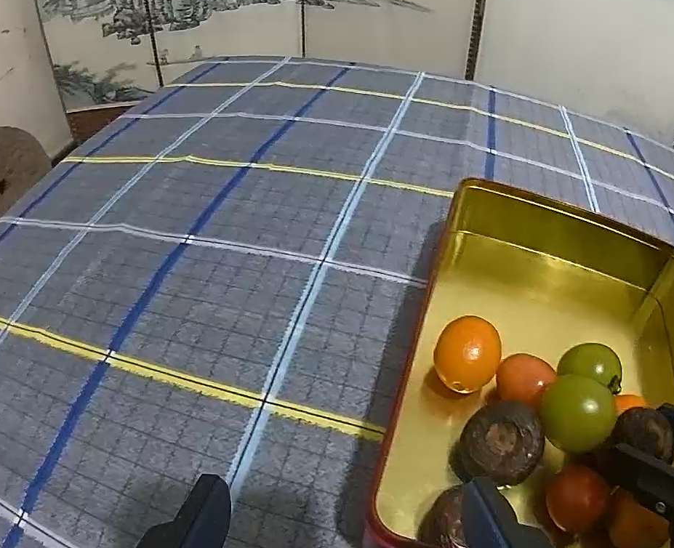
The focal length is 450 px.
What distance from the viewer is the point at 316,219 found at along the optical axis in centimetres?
33.2

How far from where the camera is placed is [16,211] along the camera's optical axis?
370mm

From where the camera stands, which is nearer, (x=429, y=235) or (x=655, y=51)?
(x=429, y=235)

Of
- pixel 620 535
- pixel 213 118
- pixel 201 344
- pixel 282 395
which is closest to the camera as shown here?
pixel 620 535

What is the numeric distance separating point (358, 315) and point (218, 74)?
0.517 m

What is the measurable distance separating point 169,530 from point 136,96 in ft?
5.274

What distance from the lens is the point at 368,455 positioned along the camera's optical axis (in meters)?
0.198

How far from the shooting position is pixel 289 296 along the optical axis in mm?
274

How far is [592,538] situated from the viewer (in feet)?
0.525

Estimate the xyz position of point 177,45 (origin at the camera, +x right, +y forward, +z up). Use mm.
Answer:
(-486, 1213, 741)

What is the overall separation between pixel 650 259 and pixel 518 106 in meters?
0.350

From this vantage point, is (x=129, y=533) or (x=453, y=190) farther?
(x=453, y=190)

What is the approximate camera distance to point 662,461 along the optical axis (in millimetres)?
127

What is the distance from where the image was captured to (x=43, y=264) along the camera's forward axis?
0.305m

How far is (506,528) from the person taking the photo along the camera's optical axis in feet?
0.262

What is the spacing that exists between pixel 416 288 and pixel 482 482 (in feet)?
0.604

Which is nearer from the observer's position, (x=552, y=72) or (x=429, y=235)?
(x=429, y=235)

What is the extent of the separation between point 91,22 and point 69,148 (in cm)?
59.4

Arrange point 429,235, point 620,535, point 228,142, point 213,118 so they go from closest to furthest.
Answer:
point 620,535 → point 429,235 → point 228,142 → point 213,118

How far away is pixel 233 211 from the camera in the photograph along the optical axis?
34.0cm

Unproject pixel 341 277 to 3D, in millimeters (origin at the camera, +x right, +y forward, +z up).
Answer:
(3, 286, -2)

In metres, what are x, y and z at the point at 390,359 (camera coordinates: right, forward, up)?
(0.029, 0.239, -0.046)

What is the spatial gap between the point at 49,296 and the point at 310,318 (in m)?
0.196
